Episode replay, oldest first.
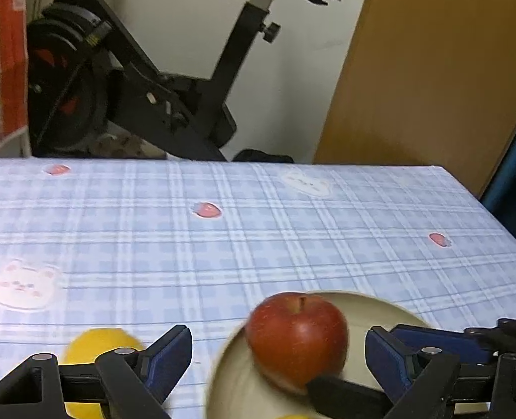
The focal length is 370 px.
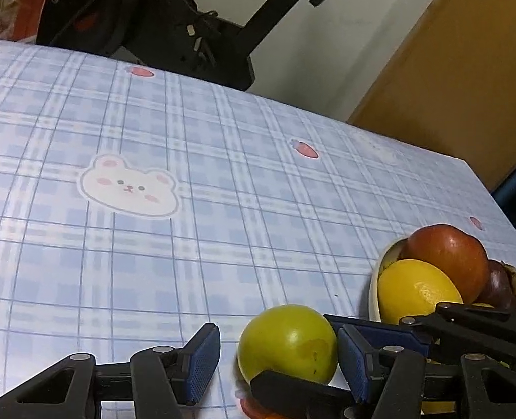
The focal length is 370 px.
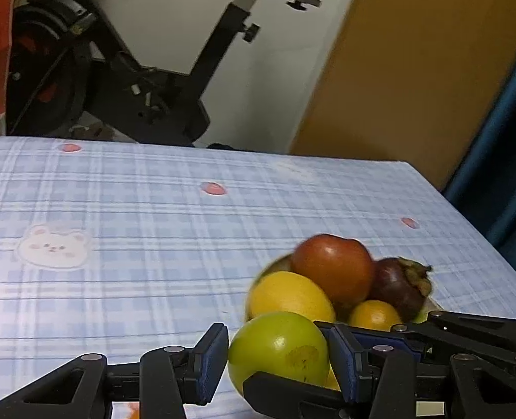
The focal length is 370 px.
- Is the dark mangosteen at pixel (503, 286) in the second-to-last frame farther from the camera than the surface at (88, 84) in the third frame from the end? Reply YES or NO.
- NO
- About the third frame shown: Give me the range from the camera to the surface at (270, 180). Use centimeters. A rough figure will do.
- 46 cm
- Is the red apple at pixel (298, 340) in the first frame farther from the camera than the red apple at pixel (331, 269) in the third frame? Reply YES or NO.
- NO
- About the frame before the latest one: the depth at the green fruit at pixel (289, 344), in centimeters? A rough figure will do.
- 14 cm
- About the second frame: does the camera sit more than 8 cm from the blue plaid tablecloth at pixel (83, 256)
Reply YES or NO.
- YES
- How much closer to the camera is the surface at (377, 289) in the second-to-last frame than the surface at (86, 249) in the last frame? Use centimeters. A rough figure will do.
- 7 cm
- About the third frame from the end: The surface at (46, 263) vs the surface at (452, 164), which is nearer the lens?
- The surface at (46, 263)
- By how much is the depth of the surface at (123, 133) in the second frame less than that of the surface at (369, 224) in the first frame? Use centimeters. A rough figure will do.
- 14 cm
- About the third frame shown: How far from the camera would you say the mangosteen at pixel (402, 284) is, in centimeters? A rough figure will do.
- 28 cm
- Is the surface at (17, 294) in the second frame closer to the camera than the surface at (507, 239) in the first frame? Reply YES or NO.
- YES
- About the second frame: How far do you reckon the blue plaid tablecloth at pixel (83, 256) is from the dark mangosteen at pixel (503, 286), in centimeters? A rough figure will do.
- 29 cm
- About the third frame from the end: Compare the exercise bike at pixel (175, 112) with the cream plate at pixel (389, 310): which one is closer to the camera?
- The cream plate
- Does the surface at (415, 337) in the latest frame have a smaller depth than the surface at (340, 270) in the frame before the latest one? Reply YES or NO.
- YES
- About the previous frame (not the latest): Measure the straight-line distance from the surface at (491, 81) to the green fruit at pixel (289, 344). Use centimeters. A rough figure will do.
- 61 cm
